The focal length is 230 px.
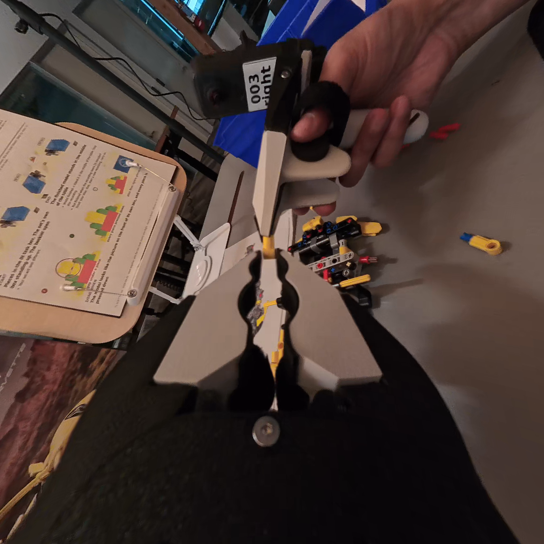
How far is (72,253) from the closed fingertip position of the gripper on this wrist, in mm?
351

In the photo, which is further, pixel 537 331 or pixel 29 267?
pixel 29 267

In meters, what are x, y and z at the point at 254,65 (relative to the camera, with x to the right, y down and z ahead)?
(-0.015, -0.173, 0.191)

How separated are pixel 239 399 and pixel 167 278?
1.907 m

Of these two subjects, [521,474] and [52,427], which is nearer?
[521,474]

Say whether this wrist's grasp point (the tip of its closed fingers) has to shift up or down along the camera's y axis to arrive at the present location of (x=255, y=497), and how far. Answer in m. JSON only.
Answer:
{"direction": "down", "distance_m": 0.055}

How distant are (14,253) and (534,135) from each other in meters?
0.566

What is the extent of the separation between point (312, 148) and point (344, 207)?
129 millimetres

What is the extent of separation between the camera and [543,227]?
0.137 m

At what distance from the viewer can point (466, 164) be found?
0.182 meters

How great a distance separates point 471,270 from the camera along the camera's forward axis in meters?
0.155

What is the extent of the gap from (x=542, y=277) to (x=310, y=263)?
0.162 meters

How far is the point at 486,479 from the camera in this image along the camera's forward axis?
0.394 ft

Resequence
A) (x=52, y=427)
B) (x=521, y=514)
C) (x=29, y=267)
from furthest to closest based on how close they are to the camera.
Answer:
(x=29, y=267), (x=52, y=427), (x=521, y=514)

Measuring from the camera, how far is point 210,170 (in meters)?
2.339

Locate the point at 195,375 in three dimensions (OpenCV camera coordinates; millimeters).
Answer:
(-22, 29, 65)

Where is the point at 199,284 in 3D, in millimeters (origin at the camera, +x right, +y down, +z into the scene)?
(-159, 26, 497)

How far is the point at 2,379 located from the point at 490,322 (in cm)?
44.8

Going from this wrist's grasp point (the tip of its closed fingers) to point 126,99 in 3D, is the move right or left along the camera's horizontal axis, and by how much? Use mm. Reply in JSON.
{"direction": "left", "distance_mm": 2394}

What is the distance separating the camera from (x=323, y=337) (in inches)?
3.00

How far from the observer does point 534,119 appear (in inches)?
6.22

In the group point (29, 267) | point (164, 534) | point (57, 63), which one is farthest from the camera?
point (57, 63)

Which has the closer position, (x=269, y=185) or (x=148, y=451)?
(x=148, y=451)

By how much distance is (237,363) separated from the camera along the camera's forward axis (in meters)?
0.068

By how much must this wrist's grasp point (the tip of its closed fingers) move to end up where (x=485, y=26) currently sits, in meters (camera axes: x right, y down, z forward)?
(0.152, -0.160, 0.010)

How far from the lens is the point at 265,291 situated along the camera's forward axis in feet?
1.046

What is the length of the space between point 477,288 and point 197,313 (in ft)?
0.574
